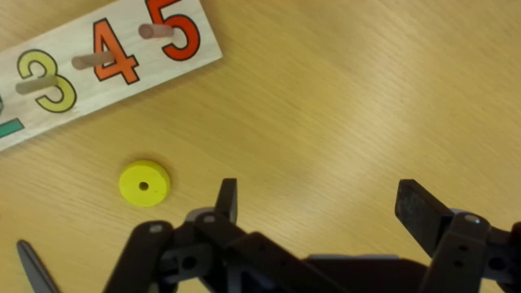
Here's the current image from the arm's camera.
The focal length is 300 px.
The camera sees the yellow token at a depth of 9 in.
